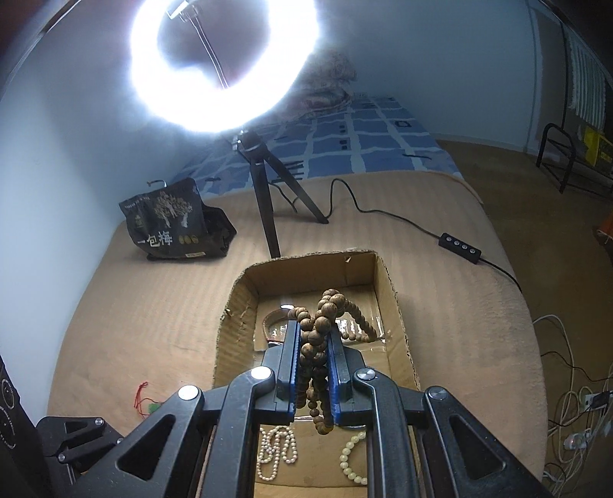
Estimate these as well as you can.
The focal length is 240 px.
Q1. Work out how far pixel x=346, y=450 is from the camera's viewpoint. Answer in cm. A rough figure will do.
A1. ~17 centimeters.

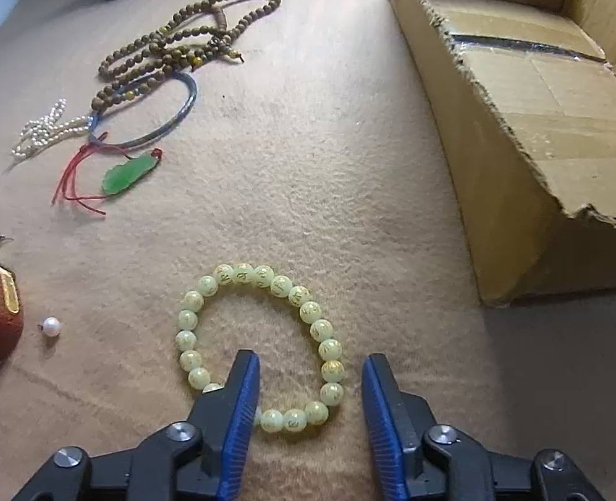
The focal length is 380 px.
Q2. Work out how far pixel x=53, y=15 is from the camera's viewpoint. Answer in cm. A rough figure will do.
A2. ~35 centimeters.

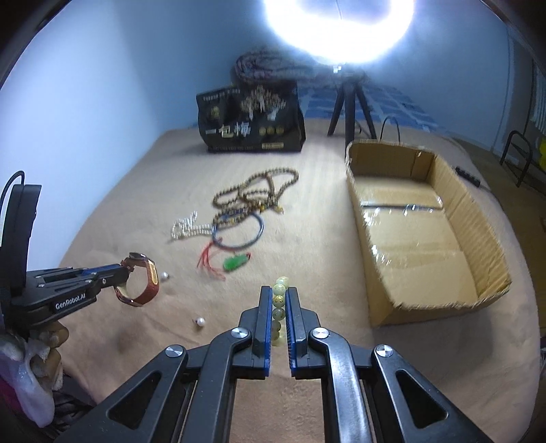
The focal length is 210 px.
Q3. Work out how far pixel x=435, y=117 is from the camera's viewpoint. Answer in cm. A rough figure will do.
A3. ~113 centimeters.

